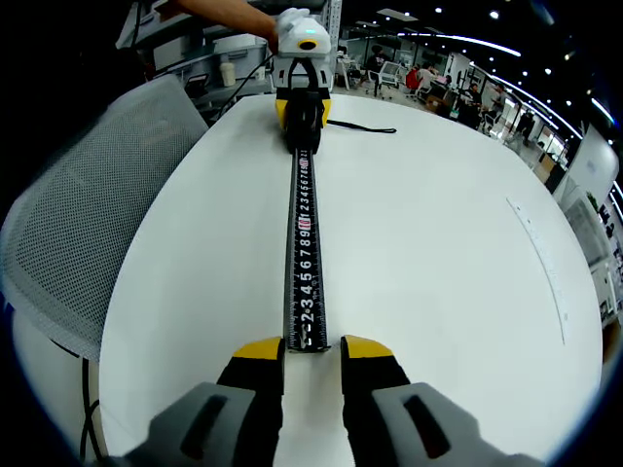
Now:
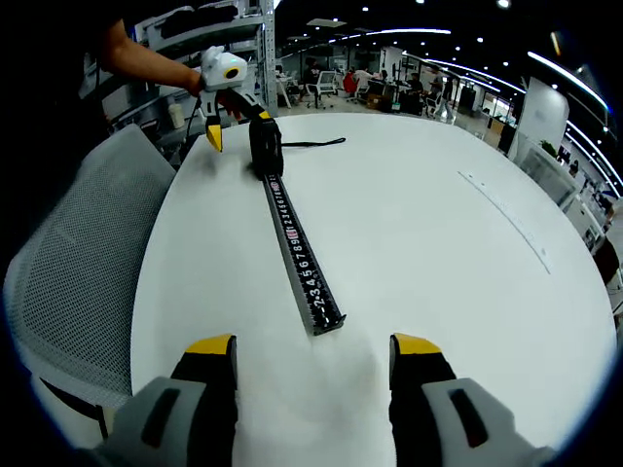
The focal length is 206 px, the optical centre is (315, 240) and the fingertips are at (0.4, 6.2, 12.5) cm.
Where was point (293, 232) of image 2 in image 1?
[306, 221]
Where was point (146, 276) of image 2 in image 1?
[144, 231]
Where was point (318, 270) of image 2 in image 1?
[319, 277]
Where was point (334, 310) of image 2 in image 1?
[321, 334]
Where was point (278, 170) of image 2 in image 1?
[313, 147]
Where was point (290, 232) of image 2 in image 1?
[303, 220]
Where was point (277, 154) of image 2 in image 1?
[315, 128]
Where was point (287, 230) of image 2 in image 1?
[300, 217]
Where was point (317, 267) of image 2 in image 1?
[320, 272]
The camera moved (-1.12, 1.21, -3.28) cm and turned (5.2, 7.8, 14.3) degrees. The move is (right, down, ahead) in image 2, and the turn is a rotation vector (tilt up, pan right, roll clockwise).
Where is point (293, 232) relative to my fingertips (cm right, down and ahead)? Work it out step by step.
Match in image 1: (306, 221)
Lens distortion: small
With the camera's turn undone = (306, 221) rotated by (-5.2, -7.8, -14.3) degrees = (276, 246)
Disparity in x = 276 - 293 = -17 px
Pixels from centre = 276 - 315 = -39 px
Depth = (focal length * move right - pixels from centre * move ahead) / disparity = (206 * (-1.12) - (-39) * (-3.28)) / (-17) = (-230.72 - 127.92) / (-17) = -358.64 / (-17) = 21.1 cm
Right of the camera = (x - centre x) * depth / focal length = (293 - 315) * 21.1 / 206 = -2.3 cm
Down from the camera = (y - centre y) * depth / focal length = (232 - 240) * 21.1 / 206 = -0.8 cm
From the fingertips = (right, down, depth) - fingertips = (-2.3, -0.8, 21.1) - (0.4, 6.2, 12.5) = (-2.7, -7.0, 8.6) cm
Between the fingers? no
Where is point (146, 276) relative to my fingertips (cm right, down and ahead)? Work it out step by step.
Match in image 1: (144, 231)
Lens distortion: significant, but it mostly cancels in the depth
With the camera's turn undone = (144, 231) rotated by (-5.2, -7.8, -14.3) degrees = (94, 302)
Disparity in x = 94 - 146 = -52 px
Pixels from centre = 94 - 315 = -221 px
Depth = (focal length * move right - pixels from centre * move ahead) / disparity = (206 * (-1.12) - (-221) * (-3.28)) / (-52) = (-230.72 - 724.88) / (-52) = -955.6 / (-52) = 18.4 cm
Right of the camera: about -20.3 cm
Down from the camera: about 4.4 cm
From the fingertips = (right, down, depth) - fingertips = (-20.3, 4.4, 18.4) - (0.4, 6.2, 12.5) = (-20.7, -1.8, 5.9) cm
Between the fingers? no
